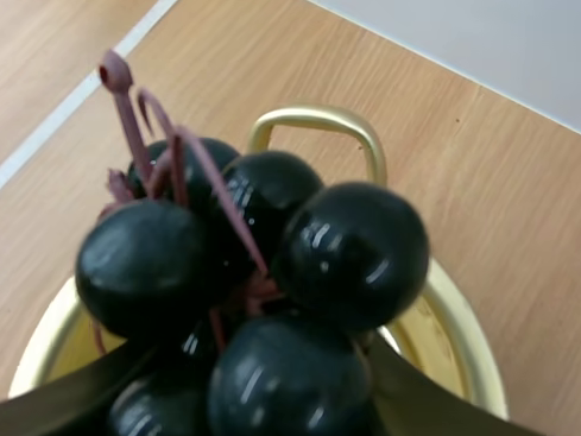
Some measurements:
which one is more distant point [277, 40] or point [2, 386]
point [277, 40]
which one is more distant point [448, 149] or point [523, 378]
point [448, 149]
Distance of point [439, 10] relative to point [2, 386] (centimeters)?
31.3
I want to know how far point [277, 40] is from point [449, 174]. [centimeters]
13.5
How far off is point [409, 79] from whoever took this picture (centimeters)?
25.9
